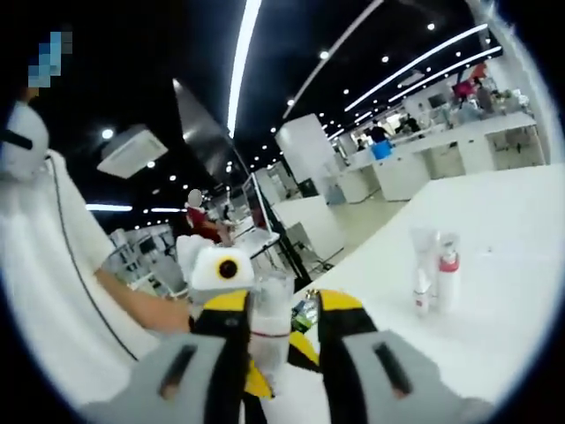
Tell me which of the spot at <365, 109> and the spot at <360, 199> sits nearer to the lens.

The spot at <360, 199>

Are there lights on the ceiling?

Yes, there are.

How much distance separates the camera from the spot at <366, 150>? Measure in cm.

311 cm

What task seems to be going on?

The gripper seems to be picking up or moving a clear container with a red stripe.

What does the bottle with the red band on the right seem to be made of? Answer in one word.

Plastic

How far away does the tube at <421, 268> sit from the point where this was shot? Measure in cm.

23 cm

